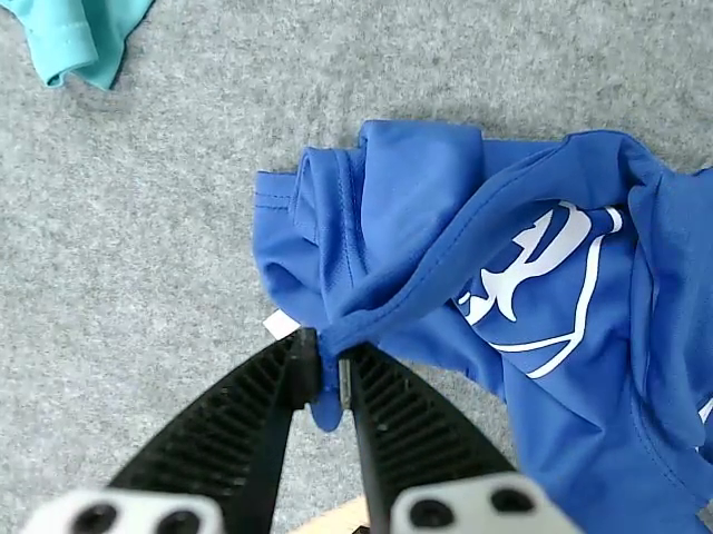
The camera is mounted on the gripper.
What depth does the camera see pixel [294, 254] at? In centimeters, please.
around 22.9 cm
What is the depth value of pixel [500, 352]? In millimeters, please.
around 227 mm
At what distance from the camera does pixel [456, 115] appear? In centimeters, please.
around 24.7 cm
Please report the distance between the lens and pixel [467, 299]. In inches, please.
around 8.8 in
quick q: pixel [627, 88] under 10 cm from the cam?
no
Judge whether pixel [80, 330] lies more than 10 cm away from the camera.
yes
